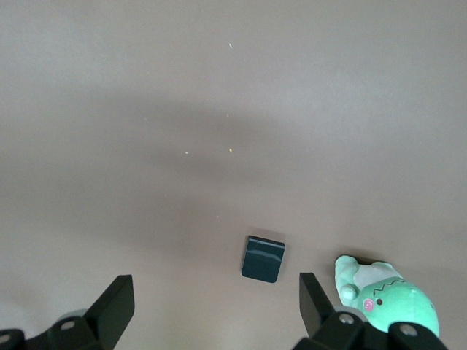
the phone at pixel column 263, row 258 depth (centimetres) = 54.6
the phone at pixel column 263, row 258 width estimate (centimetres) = 7.2
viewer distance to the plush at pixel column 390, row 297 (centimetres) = 37.8
